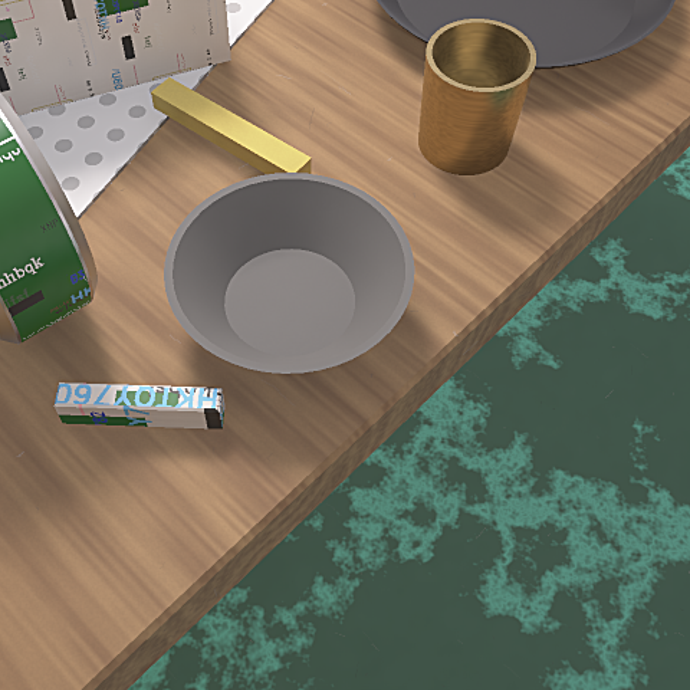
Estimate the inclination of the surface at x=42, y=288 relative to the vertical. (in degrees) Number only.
5

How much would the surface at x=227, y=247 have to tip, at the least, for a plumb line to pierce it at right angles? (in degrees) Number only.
52

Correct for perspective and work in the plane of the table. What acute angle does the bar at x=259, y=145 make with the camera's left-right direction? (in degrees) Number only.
37

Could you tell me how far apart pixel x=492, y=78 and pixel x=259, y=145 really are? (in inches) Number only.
3.7

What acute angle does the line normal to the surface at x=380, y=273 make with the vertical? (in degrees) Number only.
52

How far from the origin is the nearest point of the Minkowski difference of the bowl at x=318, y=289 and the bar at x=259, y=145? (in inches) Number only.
0.8

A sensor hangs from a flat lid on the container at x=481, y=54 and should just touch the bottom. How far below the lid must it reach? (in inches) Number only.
1.4

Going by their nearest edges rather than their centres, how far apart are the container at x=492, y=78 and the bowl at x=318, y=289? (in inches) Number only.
1.8

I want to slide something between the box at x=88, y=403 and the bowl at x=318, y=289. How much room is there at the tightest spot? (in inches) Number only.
0.4

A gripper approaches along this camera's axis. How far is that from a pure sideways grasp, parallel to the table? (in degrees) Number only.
58

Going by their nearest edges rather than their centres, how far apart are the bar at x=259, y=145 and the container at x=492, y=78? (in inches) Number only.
1.7

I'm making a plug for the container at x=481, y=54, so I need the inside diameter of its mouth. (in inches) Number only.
1.4

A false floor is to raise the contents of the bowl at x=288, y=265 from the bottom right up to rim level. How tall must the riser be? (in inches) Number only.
0.8

